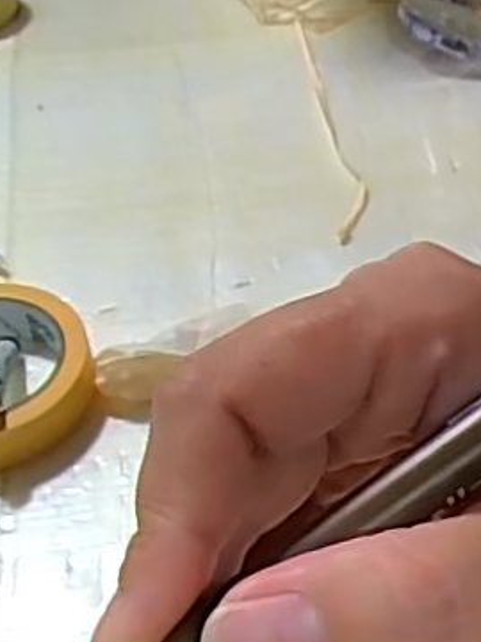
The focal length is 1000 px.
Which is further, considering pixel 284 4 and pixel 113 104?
pixel 284 4

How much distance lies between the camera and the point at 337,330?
0.147m

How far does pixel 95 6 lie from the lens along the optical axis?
781mm

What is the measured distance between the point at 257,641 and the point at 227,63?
2.059 ft

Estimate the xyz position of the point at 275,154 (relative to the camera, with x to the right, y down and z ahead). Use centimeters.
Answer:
(2.2, -10.0, 62.0)

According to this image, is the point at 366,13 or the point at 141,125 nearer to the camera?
the point at 141,125

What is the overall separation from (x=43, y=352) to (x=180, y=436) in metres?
0.379

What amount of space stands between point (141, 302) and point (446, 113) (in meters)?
0.248

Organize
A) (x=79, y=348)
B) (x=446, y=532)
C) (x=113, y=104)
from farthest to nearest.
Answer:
(x=113, y=104)
(x=79, y=348)
(x=446, y=532)

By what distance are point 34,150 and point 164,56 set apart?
14.2cm

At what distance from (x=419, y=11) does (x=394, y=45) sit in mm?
30

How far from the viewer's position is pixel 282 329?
0.149 metres

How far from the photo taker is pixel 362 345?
0.146 meters

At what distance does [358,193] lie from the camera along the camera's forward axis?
23.10 inches

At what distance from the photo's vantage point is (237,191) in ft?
1.936

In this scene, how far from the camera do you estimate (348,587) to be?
0.431 ft

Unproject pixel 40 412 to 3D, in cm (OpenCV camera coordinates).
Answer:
(-8.8, 4.1, 44.7)

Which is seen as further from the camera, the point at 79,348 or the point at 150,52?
the point at 150,52

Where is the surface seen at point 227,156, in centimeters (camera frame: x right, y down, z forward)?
(-0.7, -9.9, 62.2)

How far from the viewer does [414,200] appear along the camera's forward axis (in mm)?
582

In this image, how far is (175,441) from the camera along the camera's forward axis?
142 millimetres

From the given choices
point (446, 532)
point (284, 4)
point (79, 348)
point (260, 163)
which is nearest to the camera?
point (446, 532)

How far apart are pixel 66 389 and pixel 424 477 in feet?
1.079
